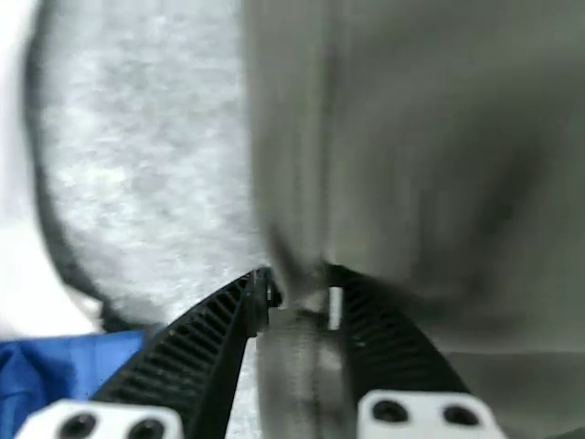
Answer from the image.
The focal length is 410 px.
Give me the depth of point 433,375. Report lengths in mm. 83 millimetres
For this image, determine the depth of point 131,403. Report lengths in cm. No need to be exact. 8 centimetres
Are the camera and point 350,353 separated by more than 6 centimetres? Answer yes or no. yes
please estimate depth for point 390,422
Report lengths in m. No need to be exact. 0.07 metres
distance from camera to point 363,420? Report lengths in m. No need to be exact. 0.07 metres
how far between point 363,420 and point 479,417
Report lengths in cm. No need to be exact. 2 centimetres
